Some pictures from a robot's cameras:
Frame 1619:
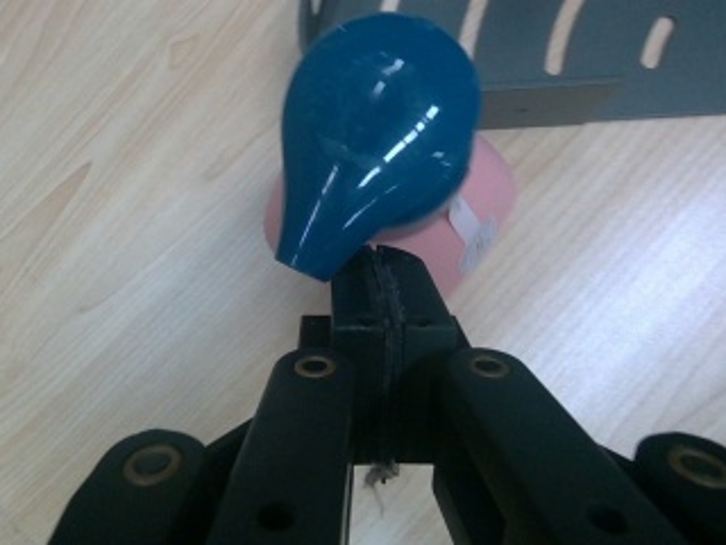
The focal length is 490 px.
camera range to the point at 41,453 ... 23.0 centimeters
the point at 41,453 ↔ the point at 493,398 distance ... 24.9 centimeters
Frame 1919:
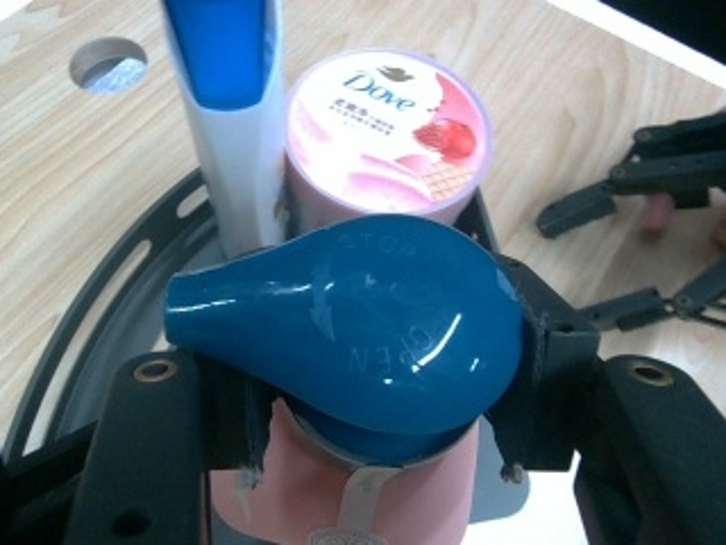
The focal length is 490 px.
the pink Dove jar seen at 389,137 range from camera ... 22.1 centimeters
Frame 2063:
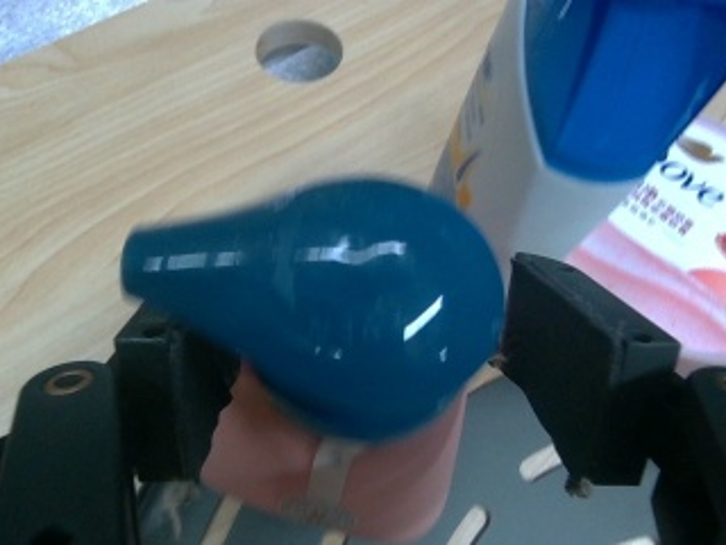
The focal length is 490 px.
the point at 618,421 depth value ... 7.6 centimeters
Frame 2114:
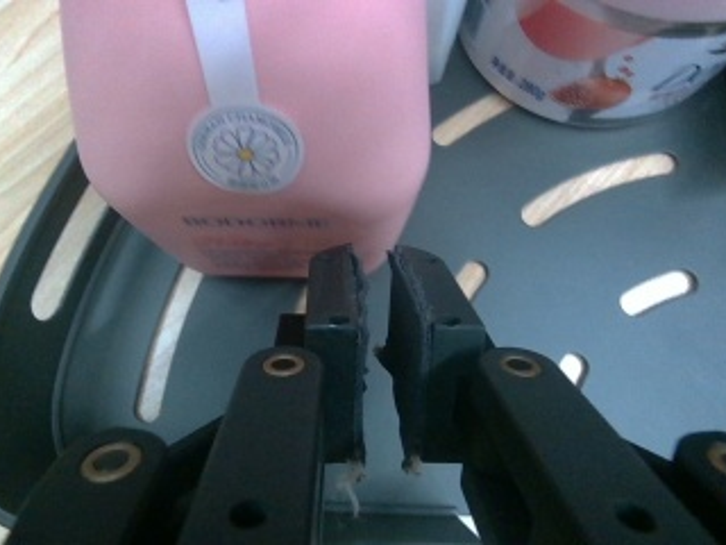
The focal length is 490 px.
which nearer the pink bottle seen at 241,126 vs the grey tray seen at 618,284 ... The pink bottle
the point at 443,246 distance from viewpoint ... 16.2 centimeters
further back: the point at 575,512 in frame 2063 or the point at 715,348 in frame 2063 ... The point at 575,512 in frame 2063
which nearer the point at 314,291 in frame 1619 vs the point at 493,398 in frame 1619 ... The point at 493,398 in frame 1619
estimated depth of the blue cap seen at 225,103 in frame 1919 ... 14.2 centimeters
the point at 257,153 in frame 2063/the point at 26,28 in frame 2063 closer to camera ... The point at 257,153 in frame 2063
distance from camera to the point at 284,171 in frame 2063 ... 24.5 centimeters
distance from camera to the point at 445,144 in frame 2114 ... 17.1 centimeters
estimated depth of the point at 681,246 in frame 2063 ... 16.5 centimeters
